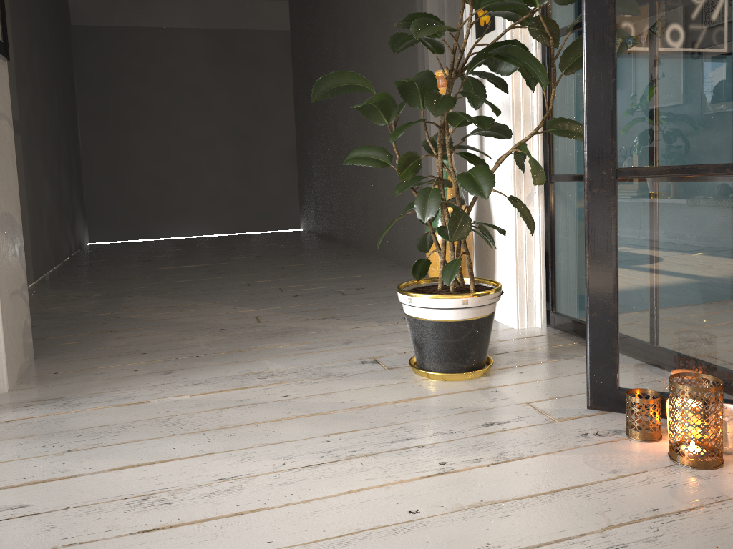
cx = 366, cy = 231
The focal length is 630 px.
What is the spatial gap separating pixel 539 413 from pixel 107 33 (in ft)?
24.6

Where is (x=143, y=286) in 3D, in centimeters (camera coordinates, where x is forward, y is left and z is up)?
(428, 151, -37)

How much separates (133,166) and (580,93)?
6594 mm

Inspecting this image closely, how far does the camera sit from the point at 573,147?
8.18 feet

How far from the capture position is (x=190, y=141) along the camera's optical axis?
8039 millimetres

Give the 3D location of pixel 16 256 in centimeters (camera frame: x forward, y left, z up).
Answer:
(239, 132, -10)

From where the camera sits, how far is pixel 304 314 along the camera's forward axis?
10.5 feet

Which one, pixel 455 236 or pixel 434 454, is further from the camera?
pixel 455 236

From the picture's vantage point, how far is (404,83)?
2.07 m

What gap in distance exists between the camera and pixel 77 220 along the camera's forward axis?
6.99m

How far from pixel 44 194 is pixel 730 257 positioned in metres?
5.15

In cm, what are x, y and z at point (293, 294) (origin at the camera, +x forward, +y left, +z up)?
(376, 44, -37)

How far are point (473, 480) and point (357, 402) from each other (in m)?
0.58

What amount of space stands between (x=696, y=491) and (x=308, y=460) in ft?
2.80

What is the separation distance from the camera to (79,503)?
4.51 ft

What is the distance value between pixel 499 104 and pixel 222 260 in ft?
11.2

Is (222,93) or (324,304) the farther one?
(222,93)

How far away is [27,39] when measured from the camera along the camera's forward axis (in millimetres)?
5031

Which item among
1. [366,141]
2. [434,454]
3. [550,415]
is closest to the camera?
[434,454]

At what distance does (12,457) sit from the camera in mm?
1622

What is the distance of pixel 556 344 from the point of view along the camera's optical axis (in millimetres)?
2445

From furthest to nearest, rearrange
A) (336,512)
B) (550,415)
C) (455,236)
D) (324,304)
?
(324,304) > (455,236) > (550,415) > (336,512)
